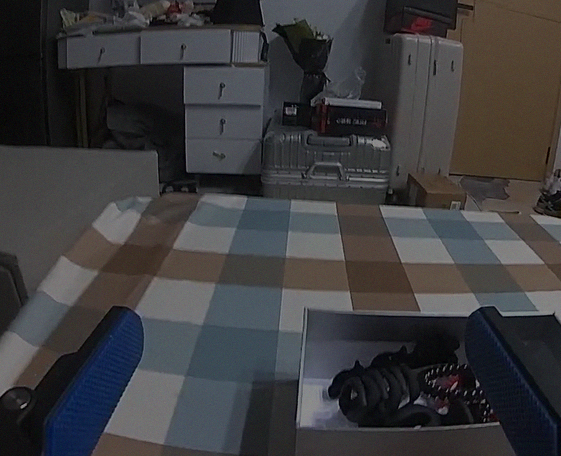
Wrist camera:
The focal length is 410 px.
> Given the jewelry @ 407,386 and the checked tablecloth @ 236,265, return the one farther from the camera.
the checked tablecloth
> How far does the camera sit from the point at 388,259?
44.5 cm
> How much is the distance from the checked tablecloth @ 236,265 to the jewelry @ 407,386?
24.2 cm
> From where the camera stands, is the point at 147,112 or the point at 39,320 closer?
the point at 39,320
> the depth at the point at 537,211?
167.4 cm
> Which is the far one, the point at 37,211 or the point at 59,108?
the point at 59,108
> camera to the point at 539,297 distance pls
36.7 cm
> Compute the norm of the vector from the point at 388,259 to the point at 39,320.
35.9 cm
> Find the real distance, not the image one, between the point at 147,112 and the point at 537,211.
194.6 cm
